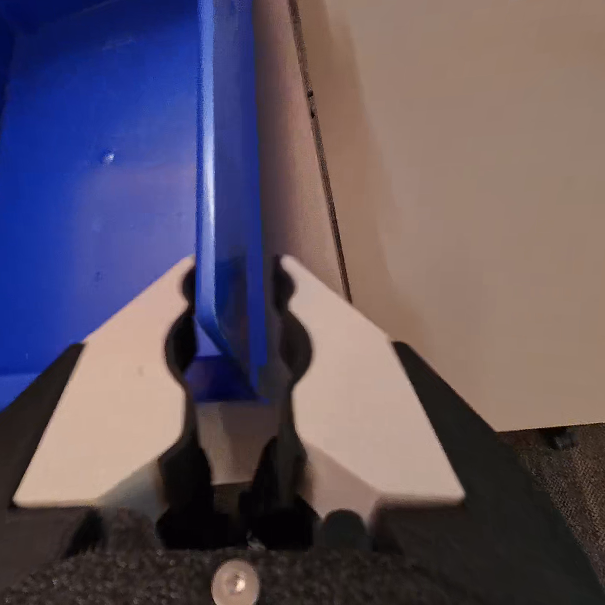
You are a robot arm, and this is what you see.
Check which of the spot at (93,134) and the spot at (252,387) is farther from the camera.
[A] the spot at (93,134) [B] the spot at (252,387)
A
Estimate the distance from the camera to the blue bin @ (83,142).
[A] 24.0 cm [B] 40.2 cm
A
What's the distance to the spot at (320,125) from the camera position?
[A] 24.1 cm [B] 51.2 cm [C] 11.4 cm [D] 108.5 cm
B
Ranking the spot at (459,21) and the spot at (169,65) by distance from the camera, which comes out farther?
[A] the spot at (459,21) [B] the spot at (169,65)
A
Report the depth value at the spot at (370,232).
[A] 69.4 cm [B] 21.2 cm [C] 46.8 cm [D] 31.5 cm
C
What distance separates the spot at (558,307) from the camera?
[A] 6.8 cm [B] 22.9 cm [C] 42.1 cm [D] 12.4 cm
C
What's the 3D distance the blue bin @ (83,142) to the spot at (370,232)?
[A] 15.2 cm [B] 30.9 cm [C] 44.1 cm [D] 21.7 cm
B
